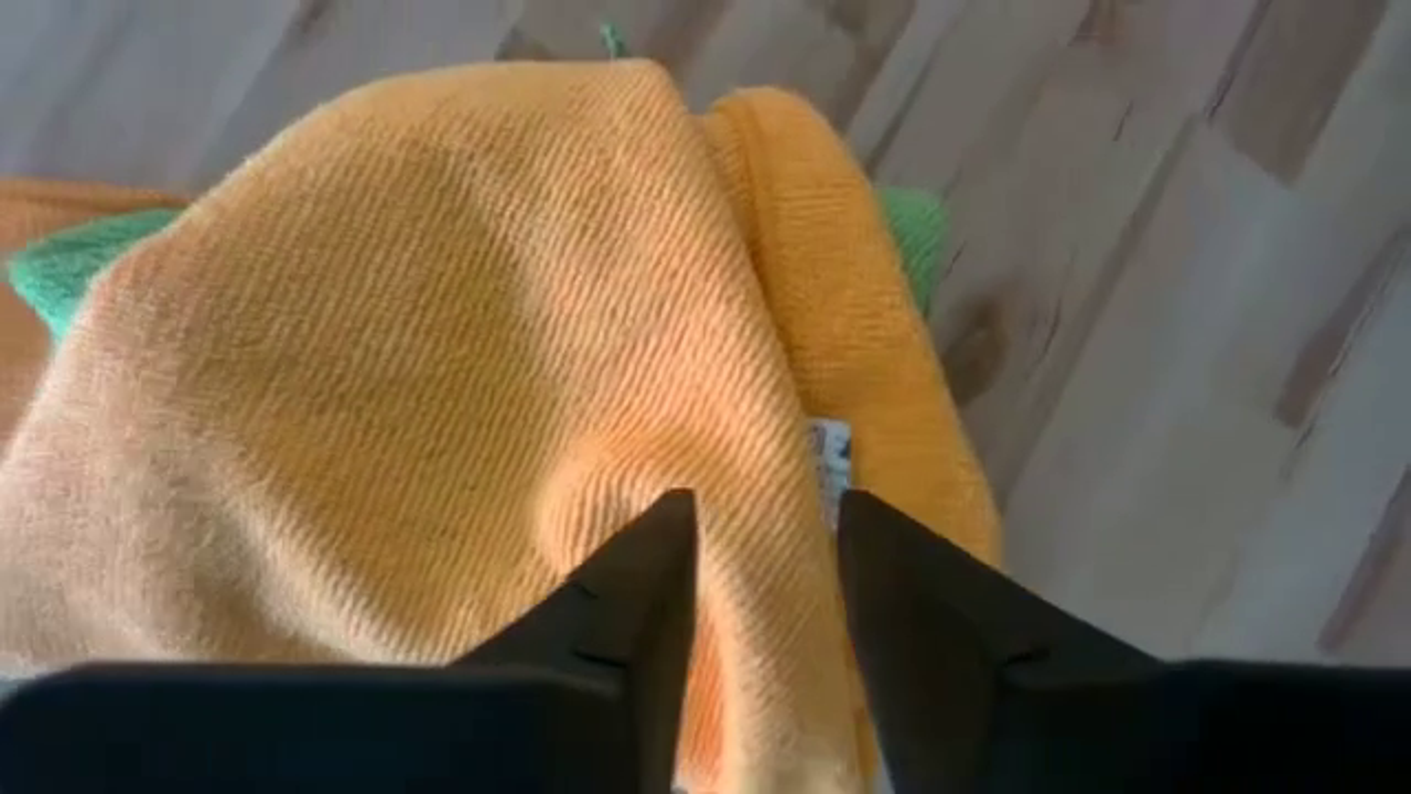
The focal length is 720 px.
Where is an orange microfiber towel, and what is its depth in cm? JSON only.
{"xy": [512, 309], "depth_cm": 13.8}
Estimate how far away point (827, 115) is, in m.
0.195
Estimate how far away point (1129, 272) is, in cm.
21.3
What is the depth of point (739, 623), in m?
0.127
